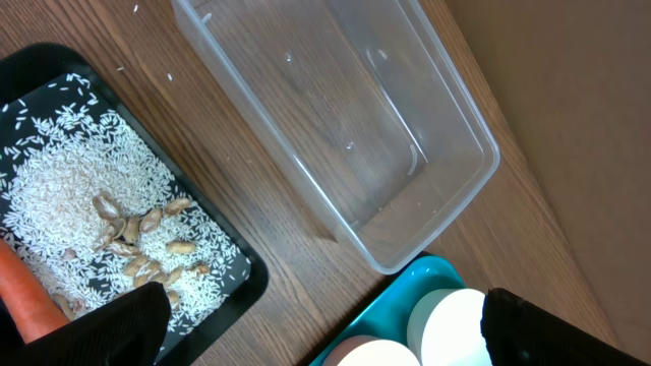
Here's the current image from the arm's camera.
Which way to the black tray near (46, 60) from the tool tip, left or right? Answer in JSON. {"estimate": "left"}
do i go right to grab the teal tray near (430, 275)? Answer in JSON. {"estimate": true}
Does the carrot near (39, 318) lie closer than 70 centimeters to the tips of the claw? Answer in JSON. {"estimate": true}
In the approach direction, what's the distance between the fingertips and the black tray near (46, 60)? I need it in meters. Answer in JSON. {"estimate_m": 0.205}
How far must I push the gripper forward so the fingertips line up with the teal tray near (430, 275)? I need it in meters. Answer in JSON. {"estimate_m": 0.256}
